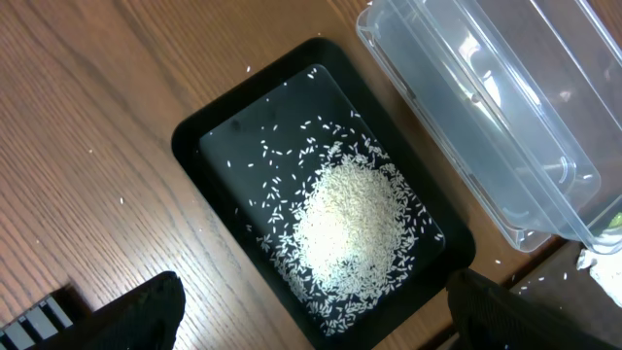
Operator: For the black tray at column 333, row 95, what's the left/right correction for the gripper in millimeters?
Robot: right: 22 mm
Operator: After a 200 mm push forward along its pointing axis, is the end effector still shy of the black tray?
Robot: yes
